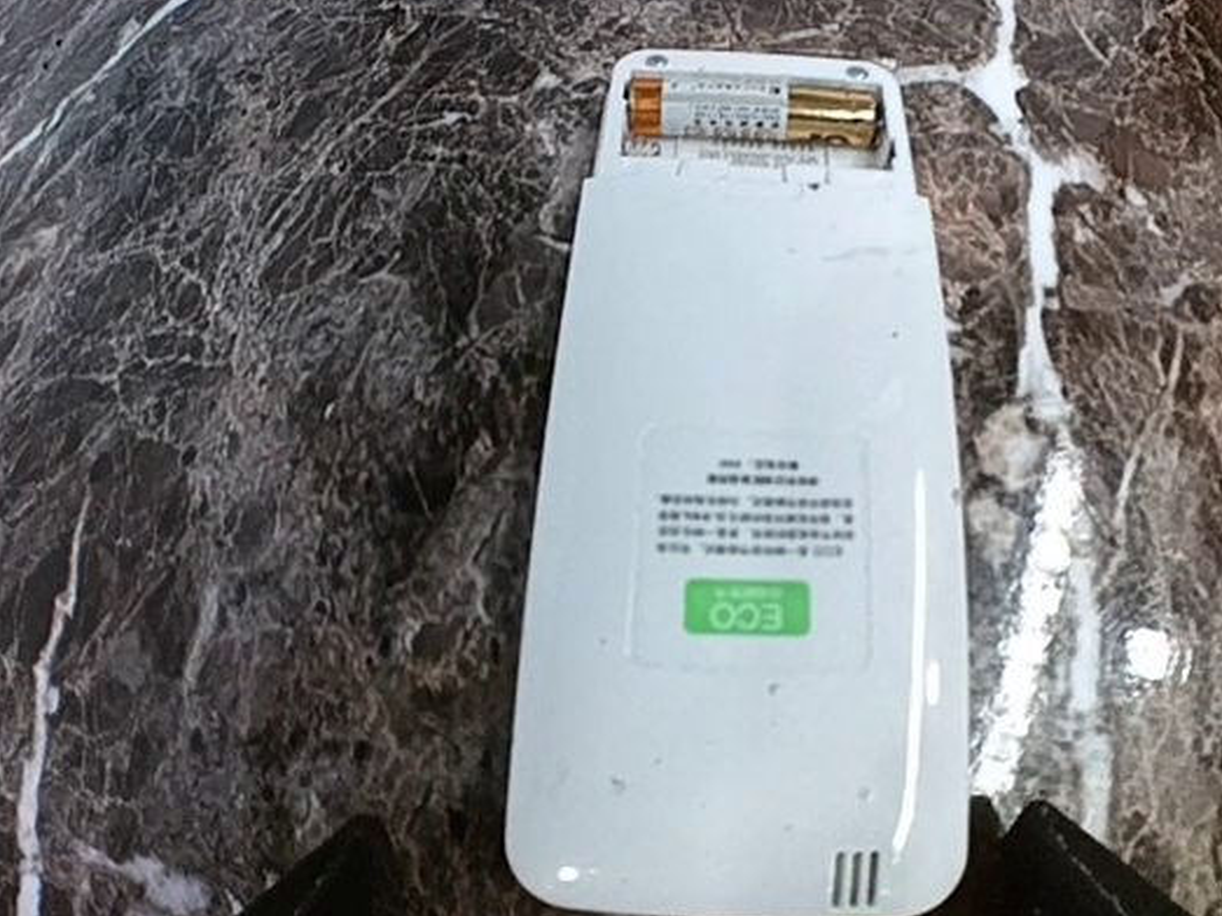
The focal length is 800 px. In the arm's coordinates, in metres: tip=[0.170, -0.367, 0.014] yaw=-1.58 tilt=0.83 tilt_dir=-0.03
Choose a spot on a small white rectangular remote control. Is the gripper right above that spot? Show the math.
Small white rectangular remote control: pixel (741, 552)
Where the gripper would land: (705, 862)
Error right in the picture ≈ 0.005 m
Error up in the picture ≈ 0.038 m
Picture right, in the arm's axes = (cos(yaw), sin(yaw)) = (cos(-1.58), sin(-1.58)) = (-0.009, -1.000)
Picture up, in the arm's axes = (-sin(yaw), cos(yaw)) = (1.000, -0.009)
Move = error right × picture right + error up × picture up = 0.005 × (-0.009, -1.000) + 0.038 × (1.000, -0.009) = (0.038, -0.005) m
Target = tip + move = (0.170, -0.367) + (0.038, -0.005) = (0.208, -0.372) m
Length of the move = √(0.038² + (-0.005)²) = 0.038 m
Lined up (within 0.02 m)? 0.038 ≥ 0.02, so no
